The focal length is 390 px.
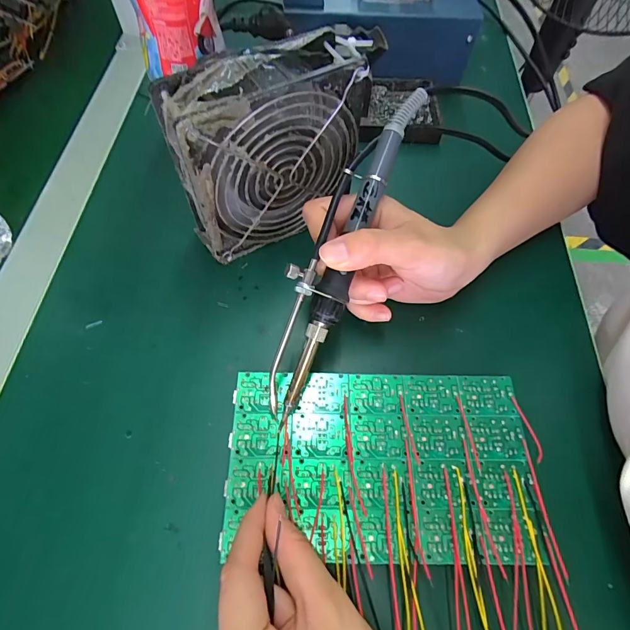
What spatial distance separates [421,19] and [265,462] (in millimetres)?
389

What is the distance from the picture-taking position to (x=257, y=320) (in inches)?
10.80

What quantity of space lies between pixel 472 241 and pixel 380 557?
0.192 metres

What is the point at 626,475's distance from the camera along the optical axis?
0.664 feet

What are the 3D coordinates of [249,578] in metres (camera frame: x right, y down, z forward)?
(-0.027, 0.110, 0.162)

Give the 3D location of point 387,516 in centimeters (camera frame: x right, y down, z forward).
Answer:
(3.9, 11.0, 21.0)

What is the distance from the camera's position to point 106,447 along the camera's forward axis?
23.4 cm

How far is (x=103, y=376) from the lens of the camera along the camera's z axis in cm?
25.5

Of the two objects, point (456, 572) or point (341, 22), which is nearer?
point (456, 572)

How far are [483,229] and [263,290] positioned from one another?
16.0 centimetres

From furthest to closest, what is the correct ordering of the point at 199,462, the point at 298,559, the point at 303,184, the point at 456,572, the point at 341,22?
the point at 341,22 → the point at 303,184 → the point at 199,462 → the point at 456,572 → the point at 298,559

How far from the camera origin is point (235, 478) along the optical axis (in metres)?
0.215

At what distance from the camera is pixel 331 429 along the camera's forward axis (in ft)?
0.755

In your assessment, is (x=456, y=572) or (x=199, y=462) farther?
(x=199, y=462)

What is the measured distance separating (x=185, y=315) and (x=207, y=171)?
0.108 metres

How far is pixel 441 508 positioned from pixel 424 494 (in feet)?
0.036

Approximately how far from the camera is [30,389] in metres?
0.244

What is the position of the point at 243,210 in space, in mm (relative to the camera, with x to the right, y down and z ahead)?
(-48, -71, 260)

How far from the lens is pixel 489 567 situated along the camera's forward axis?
0.655ft

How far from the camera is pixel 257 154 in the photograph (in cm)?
23.0

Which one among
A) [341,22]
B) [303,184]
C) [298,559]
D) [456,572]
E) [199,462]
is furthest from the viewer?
[341,22]

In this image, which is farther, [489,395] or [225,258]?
[225,258]

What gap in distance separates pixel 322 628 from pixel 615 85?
0.387m
